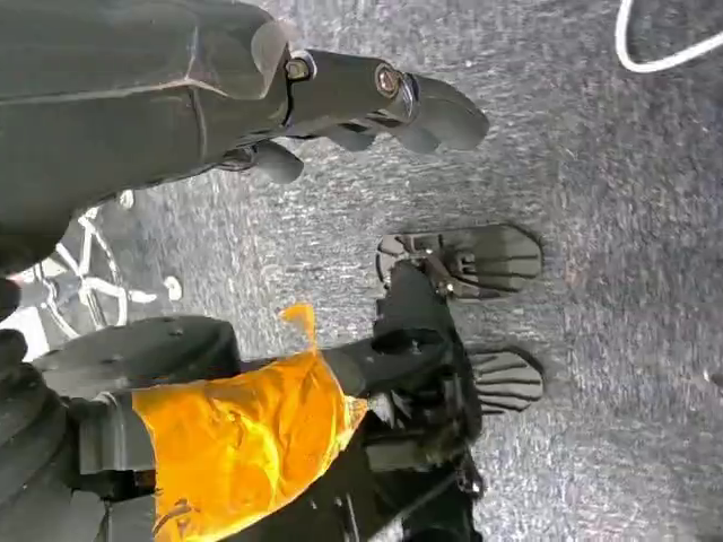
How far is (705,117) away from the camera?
519mm

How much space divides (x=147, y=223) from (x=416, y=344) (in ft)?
2.793

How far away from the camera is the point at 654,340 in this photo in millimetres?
609

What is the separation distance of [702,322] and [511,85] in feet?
1.226

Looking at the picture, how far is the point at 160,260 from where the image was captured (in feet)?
3.387

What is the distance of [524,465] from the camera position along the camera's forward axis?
75.0 centimetres

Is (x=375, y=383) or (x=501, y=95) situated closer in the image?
(x=375, y=383)

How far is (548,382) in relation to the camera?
693 millimetres

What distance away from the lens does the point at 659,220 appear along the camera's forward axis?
0.569 metres

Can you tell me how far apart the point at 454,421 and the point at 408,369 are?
0.043 m

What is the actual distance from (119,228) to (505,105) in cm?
85.8

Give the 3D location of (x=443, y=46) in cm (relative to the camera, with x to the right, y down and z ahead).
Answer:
(10.7, -29.5, 63.3)

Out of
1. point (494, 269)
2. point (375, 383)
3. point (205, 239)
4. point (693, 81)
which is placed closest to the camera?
point (375, 383)

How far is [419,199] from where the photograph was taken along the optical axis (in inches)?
27.97

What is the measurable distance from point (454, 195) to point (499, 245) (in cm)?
9.5

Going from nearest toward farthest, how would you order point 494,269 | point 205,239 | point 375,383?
point 375,383
point 494,269
point 205,239

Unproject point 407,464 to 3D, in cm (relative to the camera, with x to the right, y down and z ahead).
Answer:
(2.6, 11.2, 27.7)

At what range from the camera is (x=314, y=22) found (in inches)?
27.98

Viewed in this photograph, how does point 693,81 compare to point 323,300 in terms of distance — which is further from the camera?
point 323,300

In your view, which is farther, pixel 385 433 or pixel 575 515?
pixel 575 515

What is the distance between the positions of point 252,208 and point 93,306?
0.546 metres

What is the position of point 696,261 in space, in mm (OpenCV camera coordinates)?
(395, -11, 562)

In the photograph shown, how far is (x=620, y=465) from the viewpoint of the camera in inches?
26.65
